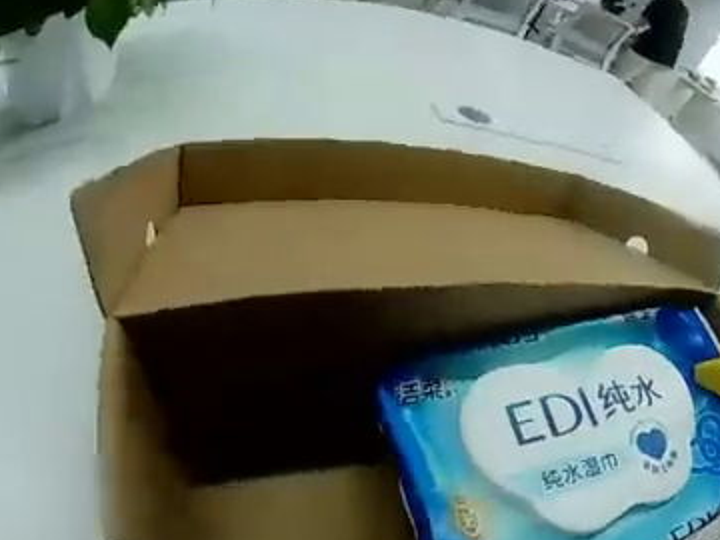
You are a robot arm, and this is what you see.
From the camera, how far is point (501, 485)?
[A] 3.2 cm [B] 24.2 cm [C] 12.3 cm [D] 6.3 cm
C

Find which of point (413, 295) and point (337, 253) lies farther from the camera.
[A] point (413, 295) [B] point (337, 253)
B

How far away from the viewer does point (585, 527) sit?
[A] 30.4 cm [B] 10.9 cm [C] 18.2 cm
B

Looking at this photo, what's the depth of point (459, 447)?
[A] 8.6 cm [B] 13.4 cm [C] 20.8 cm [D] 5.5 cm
B

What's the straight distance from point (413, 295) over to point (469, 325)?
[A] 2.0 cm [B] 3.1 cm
B

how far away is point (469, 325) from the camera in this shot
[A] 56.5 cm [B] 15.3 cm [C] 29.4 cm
B

